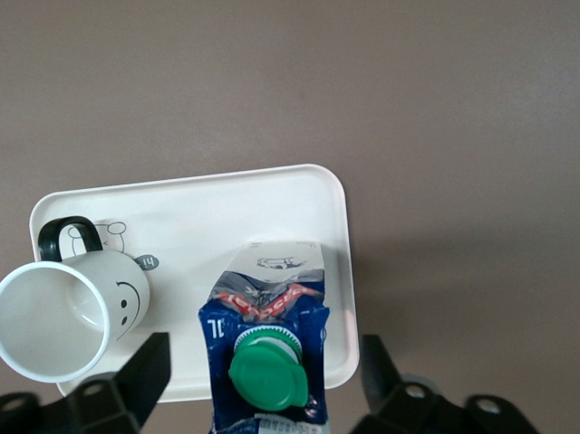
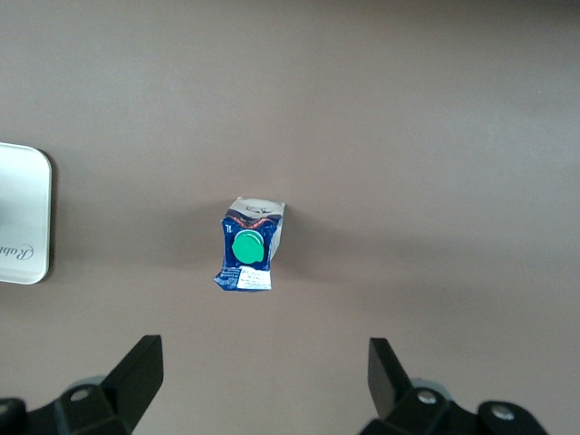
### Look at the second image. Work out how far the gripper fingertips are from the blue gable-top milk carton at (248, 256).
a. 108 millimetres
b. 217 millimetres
b.

